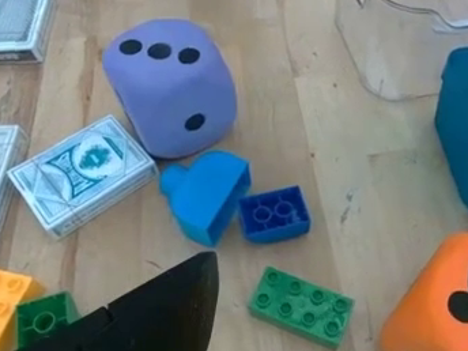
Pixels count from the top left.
If detections are sorted by top-left-origin y in descending order, which comes first, the purple die at 166,68 or the green brick at 295,305? the green brick
Tracing a straight line with your finger from the green brick at 295,305 toward the purple die at 166,68, do you move left or right? left
To crop this photo so the purple die at 166,68 stays in but the blue brick at 275,215 is cut off, which side should I trim from, left or right? right
Ranking the objects by how close they appear to the image's bottom edge, closest first, does the blue brick at 275,215 rank above the purple die at 166,68? yes
